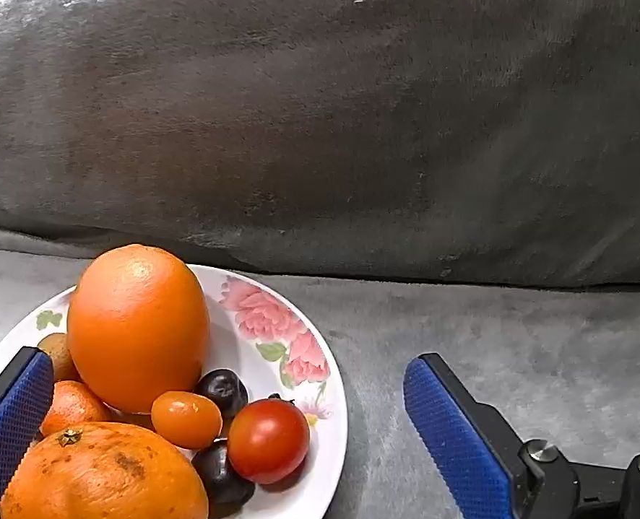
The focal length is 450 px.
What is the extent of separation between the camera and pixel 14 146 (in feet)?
0.71

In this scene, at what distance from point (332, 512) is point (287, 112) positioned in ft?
0.58

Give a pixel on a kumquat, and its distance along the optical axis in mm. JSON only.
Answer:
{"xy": [187, 419], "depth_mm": 159}

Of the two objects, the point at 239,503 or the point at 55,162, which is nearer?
the point at 239,503

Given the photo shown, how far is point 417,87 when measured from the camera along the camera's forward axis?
186 millimetres

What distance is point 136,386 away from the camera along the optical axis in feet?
0.54

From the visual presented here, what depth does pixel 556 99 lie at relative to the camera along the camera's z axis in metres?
0.18

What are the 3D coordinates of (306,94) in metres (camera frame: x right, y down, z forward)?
(-0.004, -0.074, 0.191)

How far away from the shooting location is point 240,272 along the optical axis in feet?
0.89

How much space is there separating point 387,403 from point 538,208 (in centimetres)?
12.6

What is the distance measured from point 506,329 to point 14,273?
0.33 m

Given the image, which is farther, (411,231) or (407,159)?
(411,231)

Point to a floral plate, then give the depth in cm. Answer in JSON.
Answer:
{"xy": [317, 425], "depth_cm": 17.2}

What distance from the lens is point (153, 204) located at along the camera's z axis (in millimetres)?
238

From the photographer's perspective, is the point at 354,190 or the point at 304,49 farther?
the point at 354,190

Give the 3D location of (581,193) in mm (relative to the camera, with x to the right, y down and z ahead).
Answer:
(143, -32, 207)

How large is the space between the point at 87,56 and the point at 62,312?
13.7 cm

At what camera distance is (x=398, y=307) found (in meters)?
0.25

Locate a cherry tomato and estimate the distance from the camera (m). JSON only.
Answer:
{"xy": [268, 441], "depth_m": 0.148}

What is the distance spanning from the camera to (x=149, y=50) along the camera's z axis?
0.582ft
